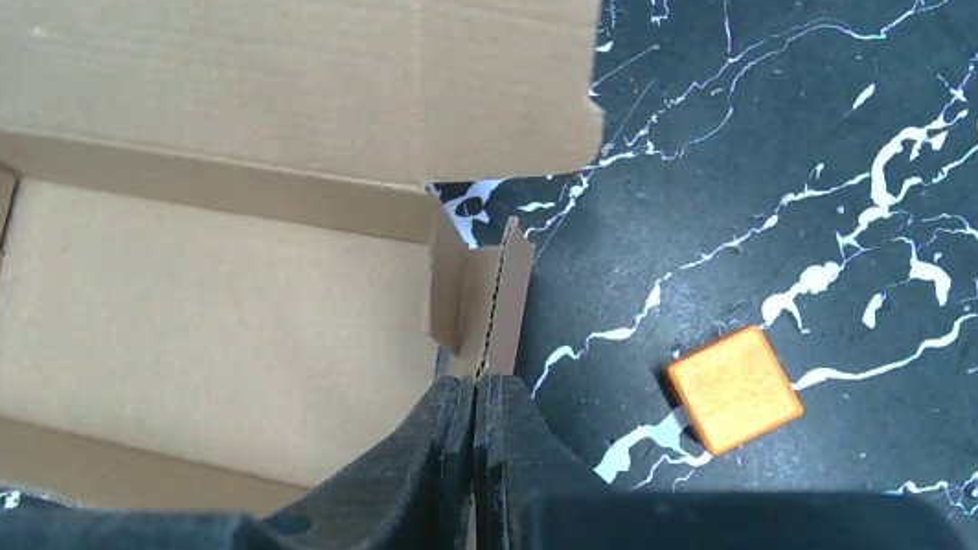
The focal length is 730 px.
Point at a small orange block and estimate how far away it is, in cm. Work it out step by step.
Pixel: (736, 392)
Opposite edges: (688, 413), (780, 367)
Size in pixels = sqrt((780 - 688)**2 + (413 - 367)**2) = 103 px
Physical size ~ 2.9 cm
Distance from the camera = focal length * physical size / size in pixels = 730 * 2.9 / 103 = 20.6 cm
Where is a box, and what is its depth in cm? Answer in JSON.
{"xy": [208, 72], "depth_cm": 19.0}
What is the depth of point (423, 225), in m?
0.225
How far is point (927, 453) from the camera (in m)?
0.222
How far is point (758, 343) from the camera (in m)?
0.203
